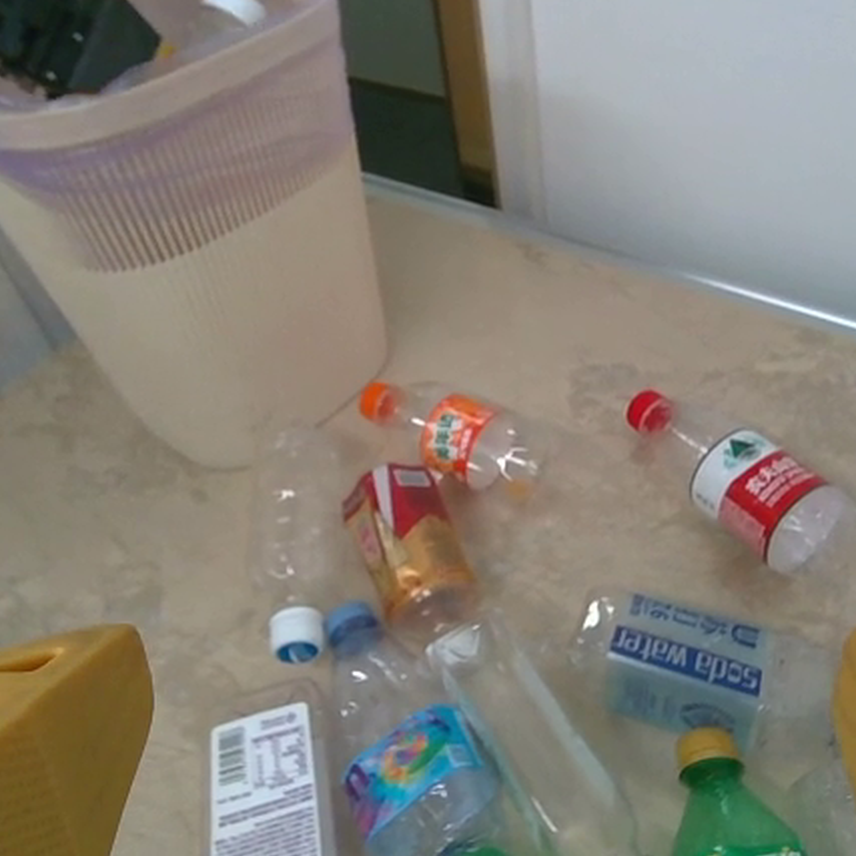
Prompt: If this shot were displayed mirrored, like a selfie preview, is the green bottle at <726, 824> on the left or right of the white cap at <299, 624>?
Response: left

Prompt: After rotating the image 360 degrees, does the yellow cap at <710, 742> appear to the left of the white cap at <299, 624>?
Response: no

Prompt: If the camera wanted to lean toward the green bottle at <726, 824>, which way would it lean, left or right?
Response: right

